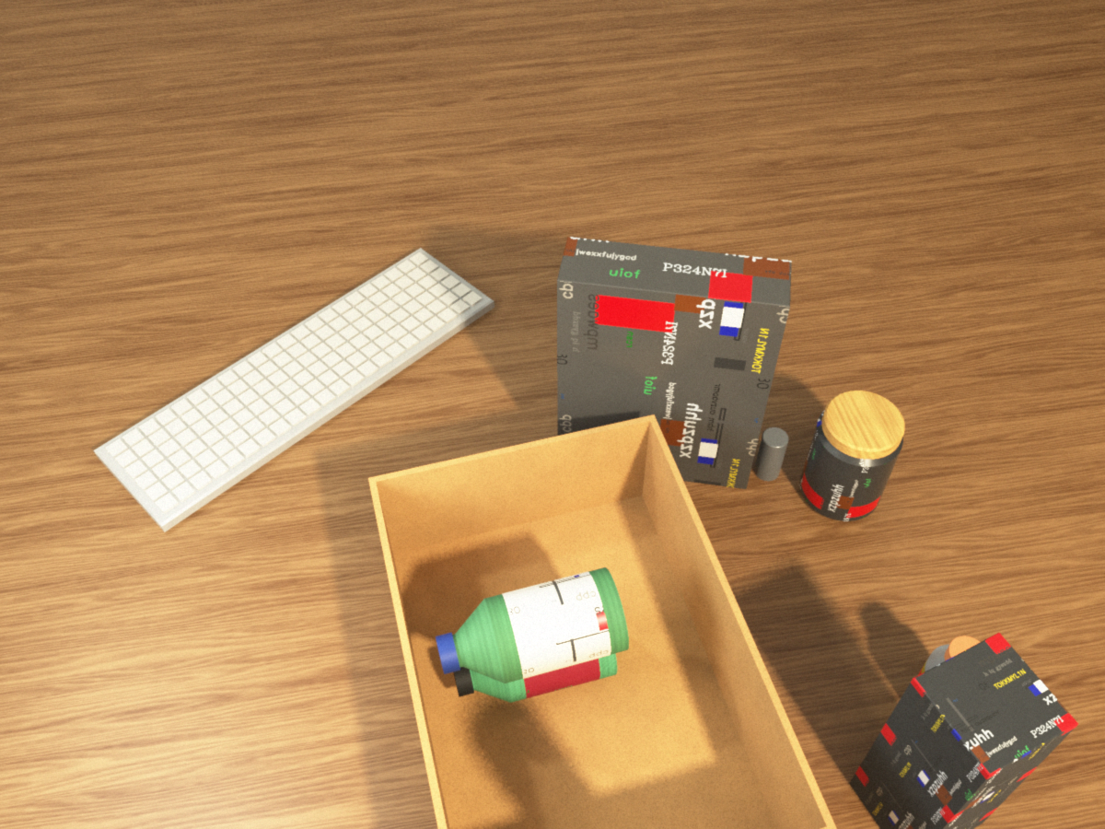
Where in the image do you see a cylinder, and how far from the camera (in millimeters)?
(771,453), 989 millimeters

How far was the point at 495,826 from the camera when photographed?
2.651 feet

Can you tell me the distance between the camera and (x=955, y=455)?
3.419 ft

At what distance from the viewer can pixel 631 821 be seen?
0.810 m

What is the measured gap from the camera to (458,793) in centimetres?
82.5

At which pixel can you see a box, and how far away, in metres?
(960, 741), 0.653 metres

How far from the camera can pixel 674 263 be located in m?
0.854

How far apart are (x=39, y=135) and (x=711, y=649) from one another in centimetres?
114.9

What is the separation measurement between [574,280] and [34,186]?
0.868 metres

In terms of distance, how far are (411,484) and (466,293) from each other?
345 millimetres

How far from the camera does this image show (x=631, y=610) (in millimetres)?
929

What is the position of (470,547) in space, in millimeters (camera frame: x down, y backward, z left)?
(127, -973, 78)

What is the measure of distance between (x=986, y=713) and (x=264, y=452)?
0.699 m

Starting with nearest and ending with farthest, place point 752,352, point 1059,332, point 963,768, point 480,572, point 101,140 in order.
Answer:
1. point 963,768
2. point 752,352
3. point 480,572
4. point 1059,332
5. point 101,140

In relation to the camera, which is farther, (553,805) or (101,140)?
(101,140)

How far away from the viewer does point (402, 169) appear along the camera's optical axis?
1.349m

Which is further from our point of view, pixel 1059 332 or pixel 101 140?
pixel 101 140

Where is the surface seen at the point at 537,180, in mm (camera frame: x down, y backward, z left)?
(-305, -1333, 20)

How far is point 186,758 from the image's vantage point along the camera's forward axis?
84.8 centimetres
